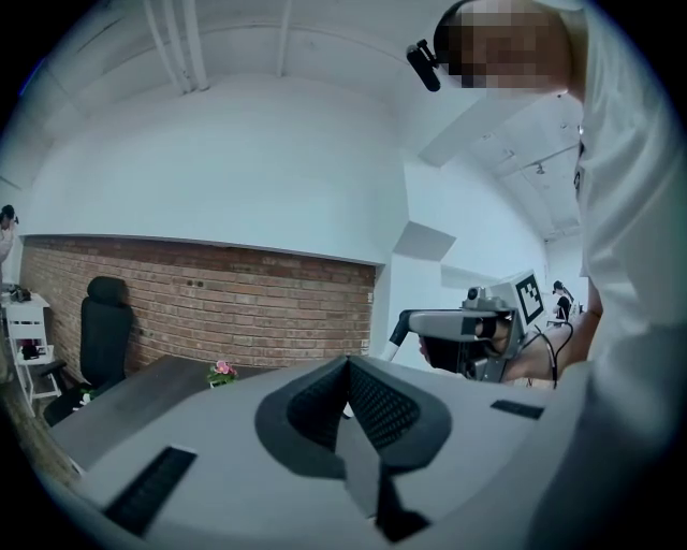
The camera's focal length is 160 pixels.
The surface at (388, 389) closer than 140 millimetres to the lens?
Yes
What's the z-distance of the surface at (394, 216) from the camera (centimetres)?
87.8 centimetres from the camera.
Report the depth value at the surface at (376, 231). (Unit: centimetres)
It's roughly 94.5 centimetres from the lens.
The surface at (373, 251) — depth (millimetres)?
I'd estimate 927 millimetres.
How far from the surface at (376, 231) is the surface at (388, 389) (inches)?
That's roughly 37.4 inches.
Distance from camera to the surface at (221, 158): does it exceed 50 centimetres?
Yes
